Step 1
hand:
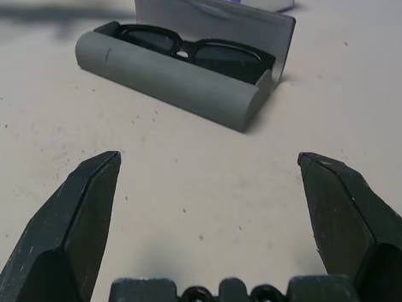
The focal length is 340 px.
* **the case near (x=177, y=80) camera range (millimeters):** 235
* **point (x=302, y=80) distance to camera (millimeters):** 289
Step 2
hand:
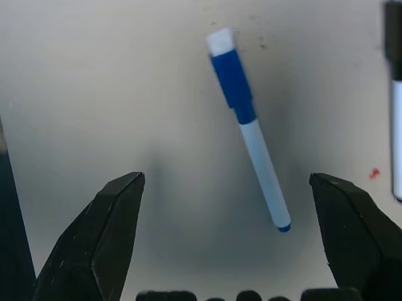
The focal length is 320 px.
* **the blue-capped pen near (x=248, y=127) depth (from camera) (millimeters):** 151
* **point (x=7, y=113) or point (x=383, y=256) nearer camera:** point (x=383, y=256)
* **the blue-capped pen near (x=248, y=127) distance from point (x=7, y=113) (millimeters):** 113
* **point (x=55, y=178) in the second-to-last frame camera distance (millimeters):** 182
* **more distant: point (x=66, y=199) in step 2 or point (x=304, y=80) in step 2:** point (x=66, y=199) in step 2
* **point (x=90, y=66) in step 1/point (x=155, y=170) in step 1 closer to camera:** point (x=155, y=170) in step 1
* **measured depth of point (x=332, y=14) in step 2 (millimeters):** 131
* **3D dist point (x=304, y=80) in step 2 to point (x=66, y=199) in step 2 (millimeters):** 134
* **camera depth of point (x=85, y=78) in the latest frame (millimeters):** 138
